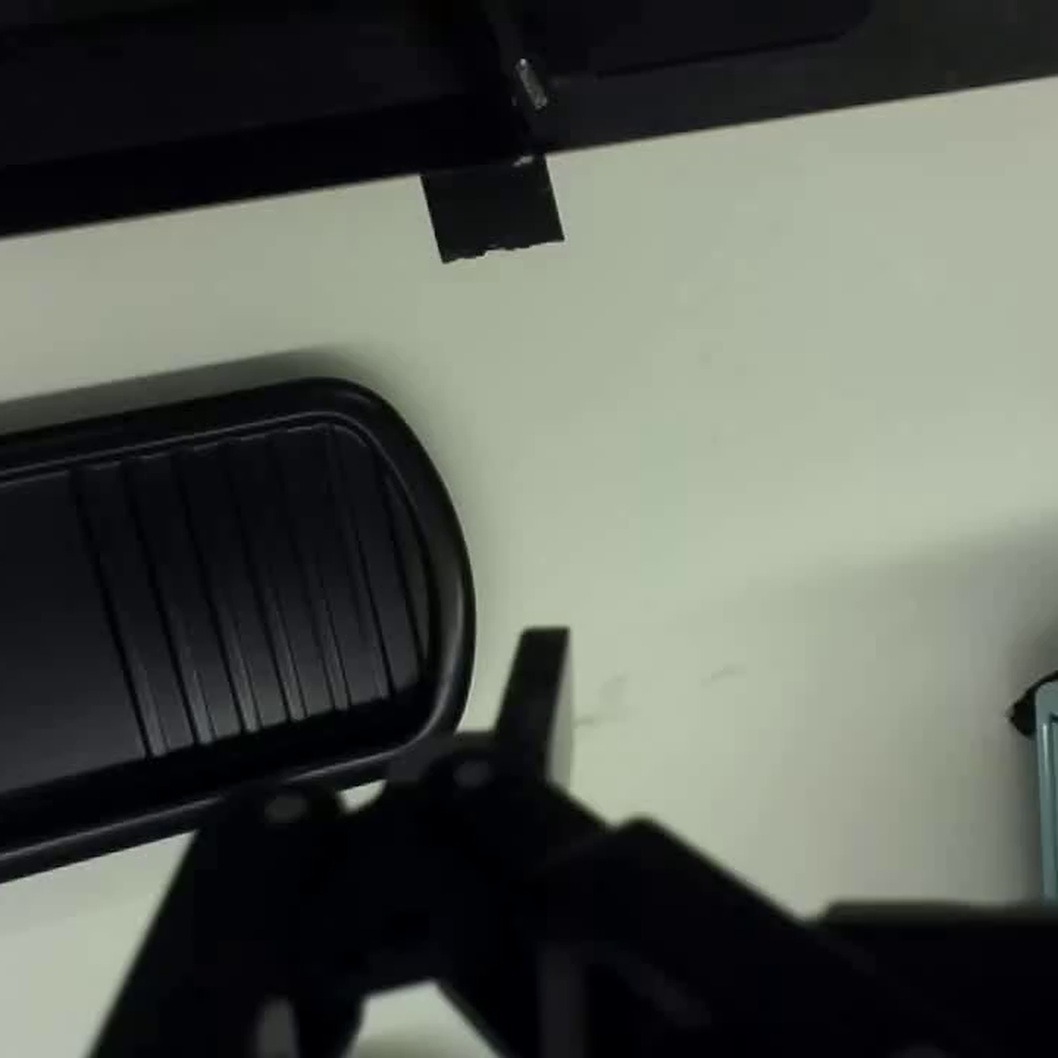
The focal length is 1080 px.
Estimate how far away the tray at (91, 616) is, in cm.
39.3
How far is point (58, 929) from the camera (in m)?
0.416
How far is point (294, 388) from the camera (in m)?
0.404
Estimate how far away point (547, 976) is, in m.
0.098
